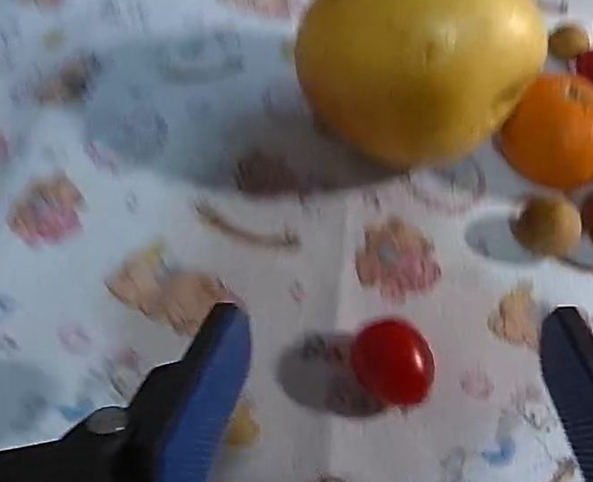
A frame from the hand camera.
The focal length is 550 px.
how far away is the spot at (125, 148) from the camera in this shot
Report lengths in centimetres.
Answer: The camera is 21.2 centimetres from the spot at (125, 148).
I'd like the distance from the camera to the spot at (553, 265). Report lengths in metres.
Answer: Roughly 0.192 metres.
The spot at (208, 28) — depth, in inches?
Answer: 10.0 inches or so.
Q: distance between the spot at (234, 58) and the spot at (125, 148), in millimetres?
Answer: Estimated: 70 millimetres.
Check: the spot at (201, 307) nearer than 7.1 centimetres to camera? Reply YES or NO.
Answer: NO
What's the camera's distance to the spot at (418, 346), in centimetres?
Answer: 15.5 centimetres or so.
